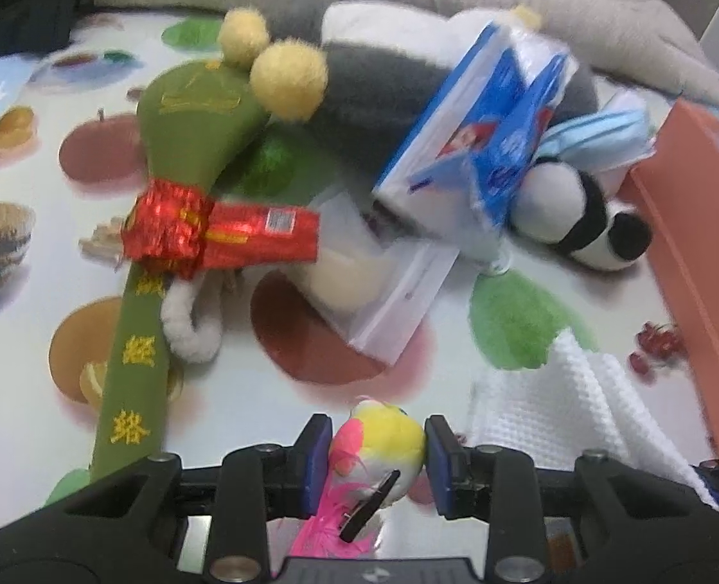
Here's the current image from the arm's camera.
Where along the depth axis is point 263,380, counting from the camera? 23.7 cm.
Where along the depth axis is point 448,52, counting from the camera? 28.3 cm.
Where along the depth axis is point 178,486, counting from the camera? 8.8 cm.
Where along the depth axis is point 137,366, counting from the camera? 19.7 cm.
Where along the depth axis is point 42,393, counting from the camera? 20.5 cm.
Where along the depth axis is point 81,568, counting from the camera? 5.2 cm.
